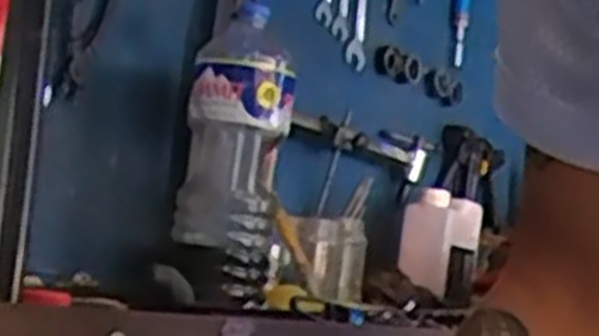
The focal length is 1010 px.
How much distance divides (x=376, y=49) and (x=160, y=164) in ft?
1.391

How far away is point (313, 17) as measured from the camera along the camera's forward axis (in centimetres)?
125.9

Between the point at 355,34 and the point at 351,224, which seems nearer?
the point at 351,224

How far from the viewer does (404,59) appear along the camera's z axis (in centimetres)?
144.7

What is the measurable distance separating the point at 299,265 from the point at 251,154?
20.7 centimetres

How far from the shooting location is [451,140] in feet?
5.087

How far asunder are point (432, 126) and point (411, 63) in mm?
108

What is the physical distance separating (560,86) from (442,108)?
1.164 metres

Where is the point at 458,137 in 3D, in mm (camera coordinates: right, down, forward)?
(242, -47, 1567)

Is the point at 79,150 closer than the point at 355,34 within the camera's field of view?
Yes

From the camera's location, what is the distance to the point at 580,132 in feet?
1.252

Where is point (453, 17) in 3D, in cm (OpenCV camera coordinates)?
(23.6, -23.2, 156.3)

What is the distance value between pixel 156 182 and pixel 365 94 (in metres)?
0.388

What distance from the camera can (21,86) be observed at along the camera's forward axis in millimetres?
443

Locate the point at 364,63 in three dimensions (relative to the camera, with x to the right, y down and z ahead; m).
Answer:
(0.087, -0.141, 1.364)

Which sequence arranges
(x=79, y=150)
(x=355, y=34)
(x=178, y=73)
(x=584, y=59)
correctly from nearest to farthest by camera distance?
(x=584, y=59) → (x=79, y=150) → (x=178, y=73) → (x=355, y=34)

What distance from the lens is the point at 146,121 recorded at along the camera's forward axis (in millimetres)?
1063

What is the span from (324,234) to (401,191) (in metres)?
0.297

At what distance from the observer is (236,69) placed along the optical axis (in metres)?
0.985

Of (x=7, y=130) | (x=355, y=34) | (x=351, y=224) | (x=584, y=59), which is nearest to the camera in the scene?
(x=584, y=59)

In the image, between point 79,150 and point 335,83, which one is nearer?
point 79,150

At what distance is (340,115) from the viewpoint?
1.297 meters

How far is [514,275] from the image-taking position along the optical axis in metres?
0.431
